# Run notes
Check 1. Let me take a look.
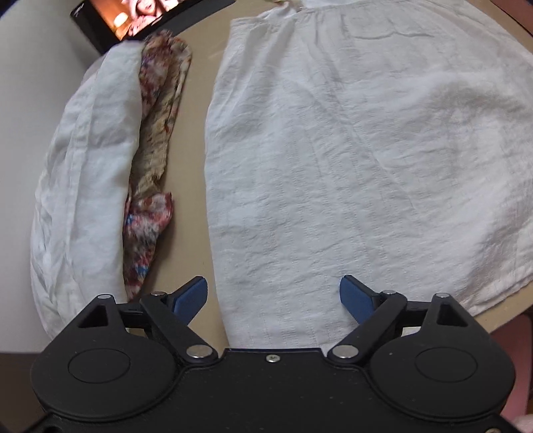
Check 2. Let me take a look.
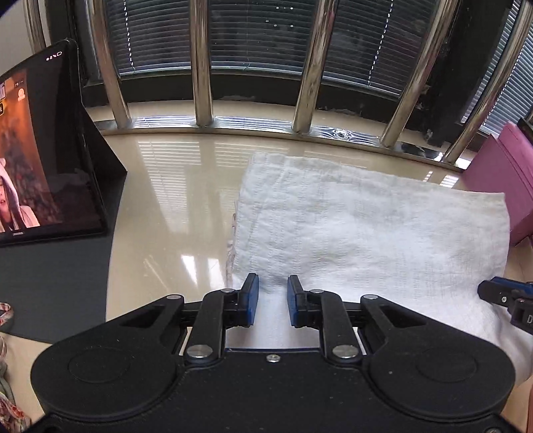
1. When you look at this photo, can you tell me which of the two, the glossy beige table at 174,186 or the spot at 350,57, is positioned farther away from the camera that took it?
the spot at 350,57
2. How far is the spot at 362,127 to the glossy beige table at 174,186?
28.5cm
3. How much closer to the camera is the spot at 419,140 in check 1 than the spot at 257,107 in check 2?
19.3cm
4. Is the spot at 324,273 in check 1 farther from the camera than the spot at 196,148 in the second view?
nope
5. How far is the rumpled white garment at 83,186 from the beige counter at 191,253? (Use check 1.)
12.1cm
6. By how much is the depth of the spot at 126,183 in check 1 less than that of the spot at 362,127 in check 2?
14.7cm
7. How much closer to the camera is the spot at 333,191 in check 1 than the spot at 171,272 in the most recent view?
3.5cm
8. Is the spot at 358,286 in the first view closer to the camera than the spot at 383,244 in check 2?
yep
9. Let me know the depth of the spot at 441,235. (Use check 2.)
17.8cm
